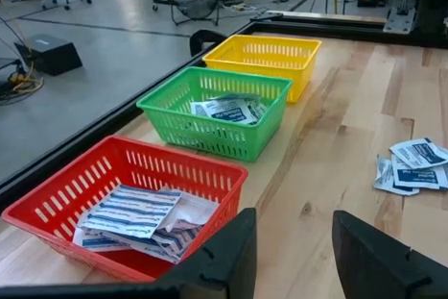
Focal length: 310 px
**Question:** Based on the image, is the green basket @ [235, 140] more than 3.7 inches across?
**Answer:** yes

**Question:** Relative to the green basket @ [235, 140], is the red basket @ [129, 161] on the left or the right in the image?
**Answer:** left

